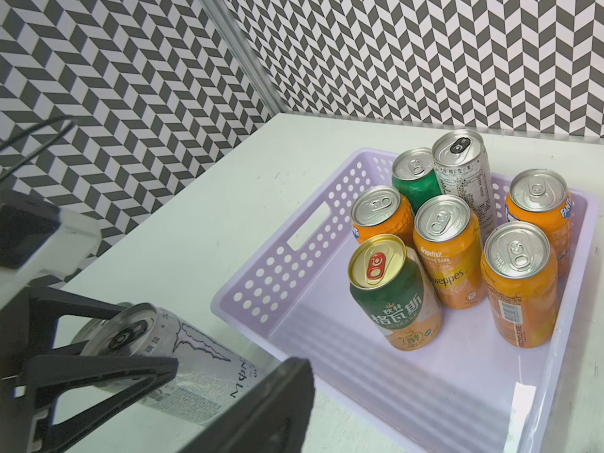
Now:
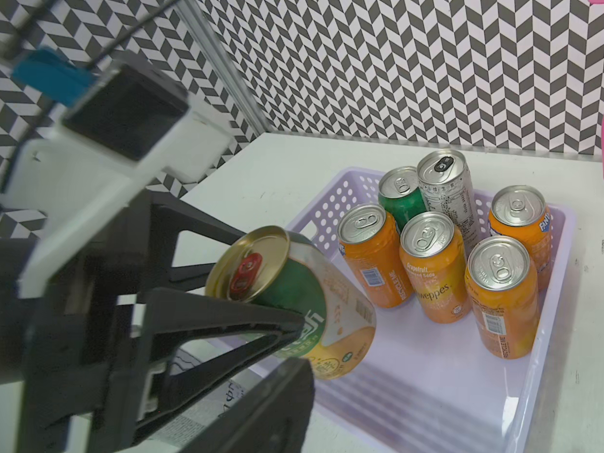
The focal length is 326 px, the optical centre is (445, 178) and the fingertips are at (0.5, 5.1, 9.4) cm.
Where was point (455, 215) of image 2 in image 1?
[471, 199]
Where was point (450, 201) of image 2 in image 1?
[466, 184]
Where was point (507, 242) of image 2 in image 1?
[526, 228]
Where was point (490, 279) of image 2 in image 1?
[508, 266]
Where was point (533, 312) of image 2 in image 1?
[552, 302]
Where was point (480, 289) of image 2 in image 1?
[497, 276]
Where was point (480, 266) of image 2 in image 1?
[497, 252]
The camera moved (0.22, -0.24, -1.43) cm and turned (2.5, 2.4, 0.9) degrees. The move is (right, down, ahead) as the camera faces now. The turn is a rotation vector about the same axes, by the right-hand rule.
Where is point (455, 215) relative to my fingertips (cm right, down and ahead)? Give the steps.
Same point in image 1: (471, 199)
Lens distortion: small
Corrected for the turn = (471, 199) rotated by (-2.5, -2.4, -0.9) degrees = (458, 213)
Parallax in x = 458 - 455 = 3 px, too small to triangulate
Estimated depth ≈ 35.1 cm
Right of the camera ≈ 1.1 cm
Down from the camera ≈ 3.7 cm
From the fingertips = (right, down, depth) - fingertips = (1.1, 3.7, 35.1) - (0.5, 5.1, 9.4) = (0.6, -1.4, 25.7) cm
If I closed now, would that point be between the fingertips? no
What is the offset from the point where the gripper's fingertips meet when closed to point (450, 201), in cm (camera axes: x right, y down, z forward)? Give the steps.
Same point in image 1: (466, 184)
Lens distortion: small
Corrected for the turn = (466, 184) rotated by (-2.5, -2.4, -0.9) degrees = (453, 198)
Parallax in x = 453 - 450 = 3 px, too small to triangulate
Estimated depth ≈ 34.1 cm
Right of the camera ≈ 0.4 cm
Down from the camera ≈ 2.3 cm
From the fingertips = (right, down, depth) - fingertips = (0.4, 2.3, 34.1) - (0.5, 5.1, 9.4) = (-0.1, -2.8, 24.7) cm
If I closed now, would that point be between the fingertips? no
